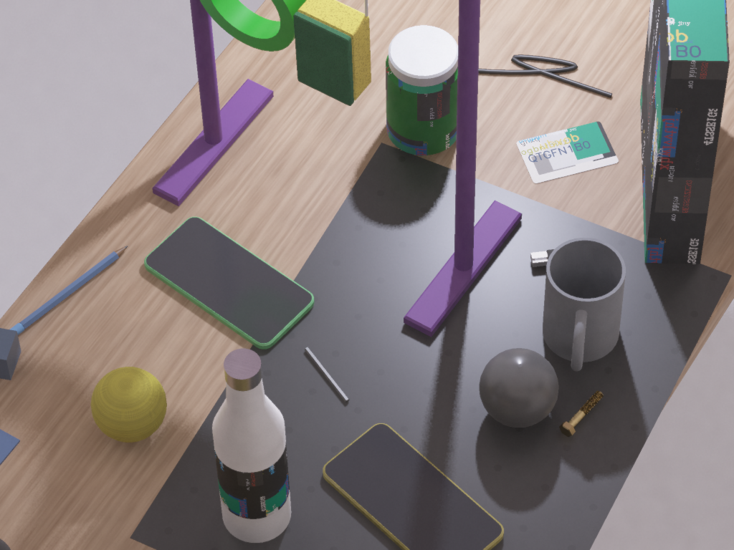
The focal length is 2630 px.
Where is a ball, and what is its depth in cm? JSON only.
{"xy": [128, 404], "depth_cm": 228.6}
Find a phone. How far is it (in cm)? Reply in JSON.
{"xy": [409, 495], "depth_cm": 228.8}
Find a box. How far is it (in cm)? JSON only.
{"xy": [681, 123], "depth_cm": 227.6}
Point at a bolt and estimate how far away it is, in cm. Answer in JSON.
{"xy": [580, 415], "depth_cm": 233.2}
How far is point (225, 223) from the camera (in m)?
2.48
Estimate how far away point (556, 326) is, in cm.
235.0
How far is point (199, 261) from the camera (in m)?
2.44
